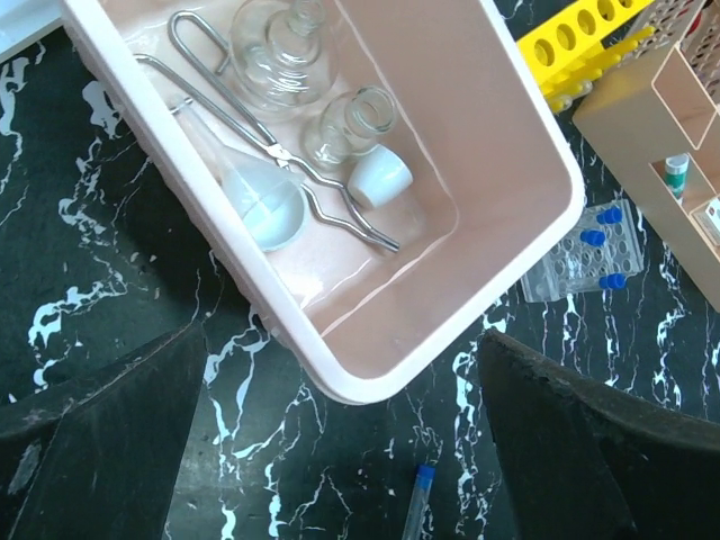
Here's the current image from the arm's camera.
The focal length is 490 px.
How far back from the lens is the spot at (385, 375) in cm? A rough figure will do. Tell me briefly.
I'd say 23 cm.
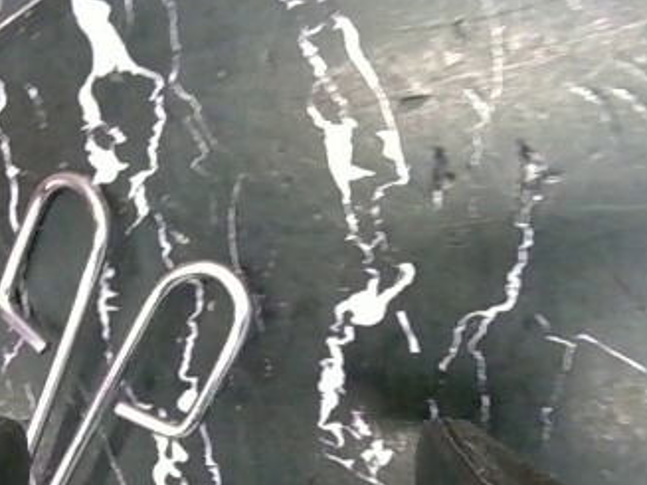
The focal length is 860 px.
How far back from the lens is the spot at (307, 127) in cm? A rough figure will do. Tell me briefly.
I'd say 22 cm.
